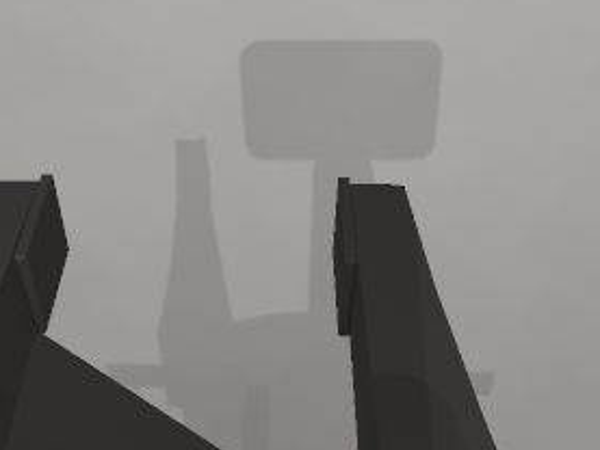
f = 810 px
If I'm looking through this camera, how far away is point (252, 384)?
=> Approximately 33.8 cm
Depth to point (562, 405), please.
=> Approximately 34.2 cm
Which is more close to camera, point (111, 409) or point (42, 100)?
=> Point (42, 100)
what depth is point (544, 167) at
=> Approximately 25.0 cm
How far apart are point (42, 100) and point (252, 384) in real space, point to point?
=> Approximately 15.4 cm
